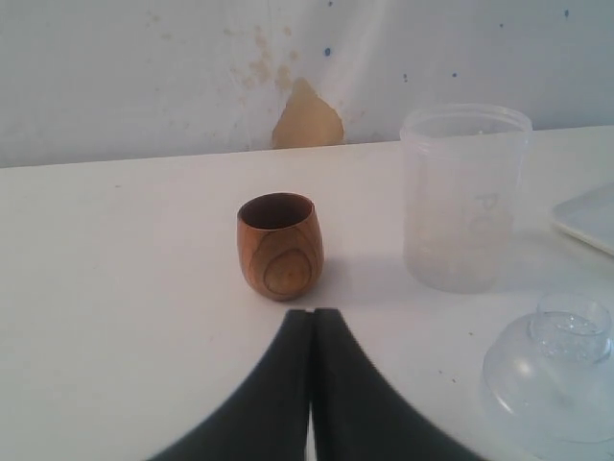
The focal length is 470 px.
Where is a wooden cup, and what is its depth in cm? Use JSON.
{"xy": [284, 240], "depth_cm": 37.7}
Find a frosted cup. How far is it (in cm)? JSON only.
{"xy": [463, 149], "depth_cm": 35.6}
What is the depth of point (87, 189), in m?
0.68
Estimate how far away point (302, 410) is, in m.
0.07
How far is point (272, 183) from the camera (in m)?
0.65
